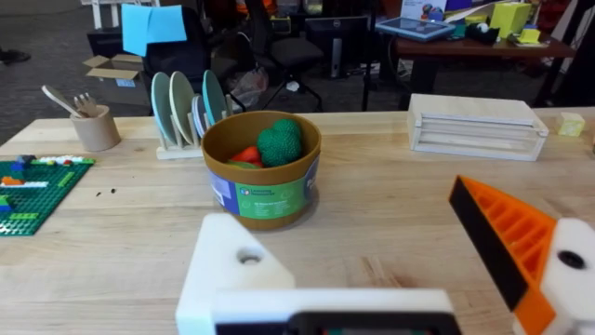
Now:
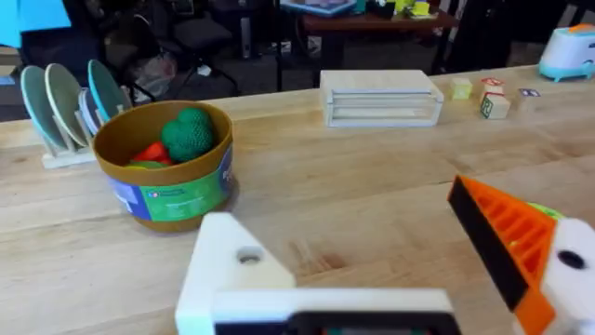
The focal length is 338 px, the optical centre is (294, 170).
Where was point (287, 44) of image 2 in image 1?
[376, 65]
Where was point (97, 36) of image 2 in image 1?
[205, 50]
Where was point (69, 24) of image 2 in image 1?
[185, 38]
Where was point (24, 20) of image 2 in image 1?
[151, 34]
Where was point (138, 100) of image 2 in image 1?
[233, 108]
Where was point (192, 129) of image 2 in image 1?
[285, 138]
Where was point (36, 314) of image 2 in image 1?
[140, 278]
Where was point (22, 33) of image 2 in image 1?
[148, 45]
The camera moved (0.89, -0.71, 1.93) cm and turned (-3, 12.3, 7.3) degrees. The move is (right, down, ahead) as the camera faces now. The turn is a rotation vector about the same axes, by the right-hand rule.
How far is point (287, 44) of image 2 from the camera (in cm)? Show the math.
Match in image 1: (376, 65)
Lens distortion: small
Corrected for the turn = (376, 65) rotated by (3, -12.3, -7.3) degrees = (288, 43)
Disparity in x = 288 - 287 = 1 px, too small to triangulate
Depth: about 349.8 cm
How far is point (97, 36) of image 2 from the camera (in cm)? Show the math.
Match in image 1: (205, 50)
Lens distortion: small
Corrected for the turn = (205, 50) rotated by (3, -12.3, -7.3) degrees = (101, 36)
Disparity in x = 101 - 97 = 4 px, too small to triangulate
Depth: about 169.2 cm
